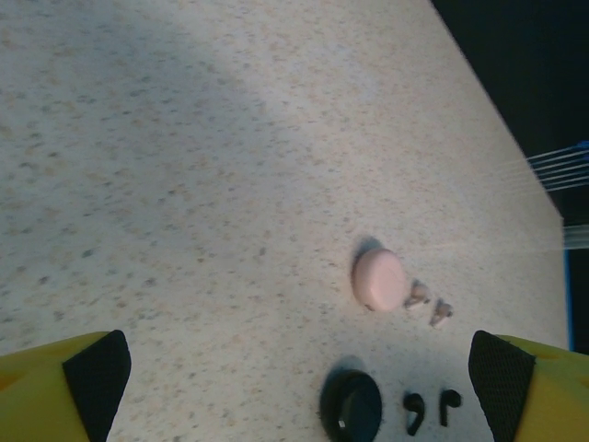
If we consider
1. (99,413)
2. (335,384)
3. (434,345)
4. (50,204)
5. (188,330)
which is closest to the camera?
(99,413)

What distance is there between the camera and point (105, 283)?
6.22 inches

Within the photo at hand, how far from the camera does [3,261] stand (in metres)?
0.14

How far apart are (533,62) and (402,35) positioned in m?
0.24

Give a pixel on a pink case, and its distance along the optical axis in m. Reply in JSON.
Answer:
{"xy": [378, 279], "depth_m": 0.263}

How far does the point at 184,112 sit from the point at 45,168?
7.5 centimetres

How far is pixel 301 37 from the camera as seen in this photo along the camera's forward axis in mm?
272

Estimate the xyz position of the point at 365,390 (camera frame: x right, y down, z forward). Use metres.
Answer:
(0.047, 0.113, 0.235)

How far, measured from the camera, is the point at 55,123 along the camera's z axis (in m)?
0.15

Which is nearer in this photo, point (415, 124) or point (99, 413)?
point (99, 413)

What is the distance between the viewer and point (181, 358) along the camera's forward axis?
0.18m

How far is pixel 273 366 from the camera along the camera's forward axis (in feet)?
0.69

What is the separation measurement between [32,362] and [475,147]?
525 mm

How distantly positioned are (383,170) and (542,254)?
0.48 metres

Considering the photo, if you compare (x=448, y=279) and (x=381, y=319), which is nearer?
(x=381, y=319)

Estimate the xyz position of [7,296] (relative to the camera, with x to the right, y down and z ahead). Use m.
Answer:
(-0.109, 0.029, 0.135)

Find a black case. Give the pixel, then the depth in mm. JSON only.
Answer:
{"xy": [351, 406], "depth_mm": 223}

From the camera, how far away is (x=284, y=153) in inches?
9.56

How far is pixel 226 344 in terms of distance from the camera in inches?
7.62
